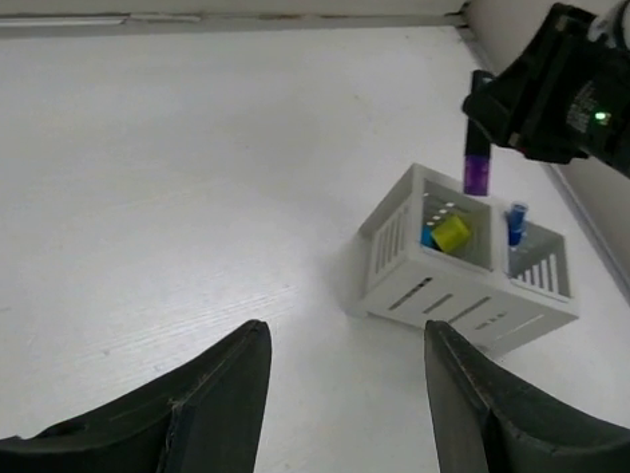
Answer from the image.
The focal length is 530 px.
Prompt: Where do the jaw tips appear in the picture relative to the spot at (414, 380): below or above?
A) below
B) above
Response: B

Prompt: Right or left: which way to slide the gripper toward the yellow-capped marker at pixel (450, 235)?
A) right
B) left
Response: A

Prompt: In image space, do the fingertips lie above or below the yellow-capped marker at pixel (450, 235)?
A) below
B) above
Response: A

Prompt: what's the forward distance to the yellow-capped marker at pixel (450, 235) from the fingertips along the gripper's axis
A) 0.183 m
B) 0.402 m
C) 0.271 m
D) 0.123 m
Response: C

